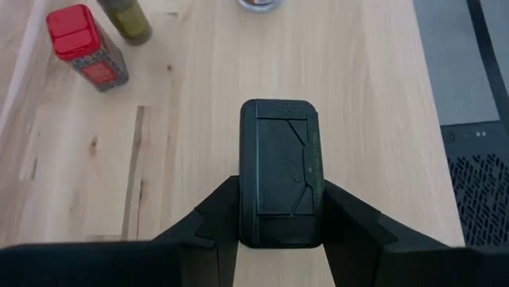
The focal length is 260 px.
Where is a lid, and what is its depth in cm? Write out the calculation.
Pixel: (69, 21)
Endpoints: (51, 38), (95, 25)
Size in pixels = √((95 − 51)² + (38 − 25)²) = 46 px
Physical size ≈ 4.9 cm
Distance = focal length × physical size ÷ size in pixels = 260 × 4.9 ÷ 46 = 27.7 cm
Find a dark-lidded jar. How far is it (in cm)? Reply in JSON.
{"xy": [124, 15], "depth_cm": 32.2}
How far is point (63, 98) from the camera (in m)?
0.349
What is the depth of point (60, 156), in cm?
32.6
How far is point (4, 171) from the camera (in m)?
0.319
